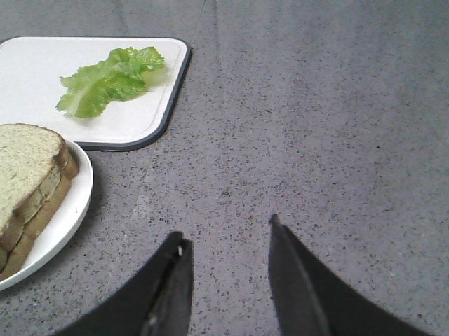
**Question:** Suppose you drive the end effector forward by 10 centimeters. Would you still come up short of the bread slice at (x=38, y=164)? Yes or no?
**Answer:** yes

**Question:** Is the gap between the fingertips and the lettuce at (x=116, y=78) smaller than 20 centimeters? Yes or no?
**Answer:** no

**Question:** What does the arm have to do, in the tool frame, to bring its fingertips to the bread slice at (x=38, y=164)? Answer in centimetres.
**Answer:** 16.9 left, then 4.2 down, then 19.1 forward

